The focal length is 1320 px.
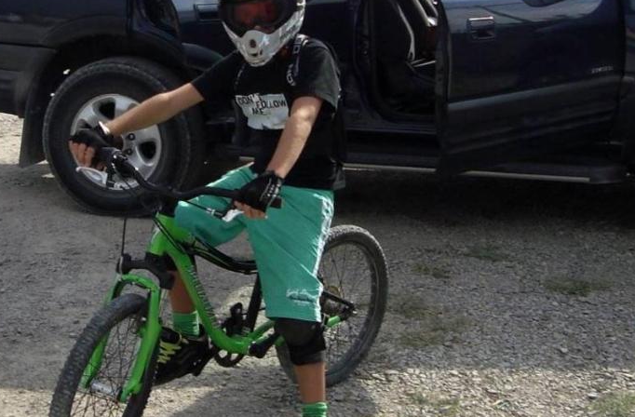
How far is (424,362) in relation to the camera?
5018 millimetres

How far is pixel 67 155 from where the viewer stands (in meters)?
6.83

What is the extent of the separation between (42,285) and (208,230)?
190 cm

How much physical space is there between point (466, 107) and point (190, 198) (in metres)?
2.40

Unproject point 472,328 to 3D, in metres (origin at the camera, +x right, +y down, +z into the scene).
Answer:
(0.62, 0.48, 5.36)

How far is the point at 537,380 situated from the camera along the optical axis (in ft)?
15.9

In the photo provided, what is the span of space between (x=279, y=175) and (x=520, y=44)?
2699 mm

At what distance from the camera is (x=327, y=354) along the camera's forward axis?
15.8 feet

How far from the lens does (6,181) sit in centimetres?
769

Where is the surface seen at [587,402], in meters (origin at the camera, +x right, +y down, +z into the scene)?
(0.94, 0.67, 4.66)

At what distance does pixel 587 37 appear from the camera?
20.8 ft

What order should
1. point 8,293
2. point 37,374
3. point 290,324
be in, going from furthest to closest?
point 8,293, point 37,374, point 290,324

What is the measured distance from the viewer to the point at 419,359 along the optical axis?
16.6 ft

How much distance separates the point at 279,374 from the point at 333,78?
1323 millimetres

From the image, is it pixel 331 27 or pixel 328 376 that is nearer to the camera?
pixel 328 376

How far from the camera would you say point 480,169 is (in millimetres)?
6366

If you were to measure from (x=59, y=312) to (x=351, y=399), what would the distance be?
1.48 meters

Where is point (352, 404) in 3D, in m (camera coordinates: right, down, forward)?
(0.12, 0.68, 4.65)

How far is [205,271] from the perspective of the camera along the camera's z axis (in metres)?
5.98

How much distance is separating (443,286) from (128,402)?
217 cm

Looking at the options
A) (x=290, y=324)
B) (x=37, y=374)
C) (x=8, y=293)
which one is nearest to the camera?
(x=290, y=324)

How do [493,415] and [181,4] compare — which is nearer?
[493,415]
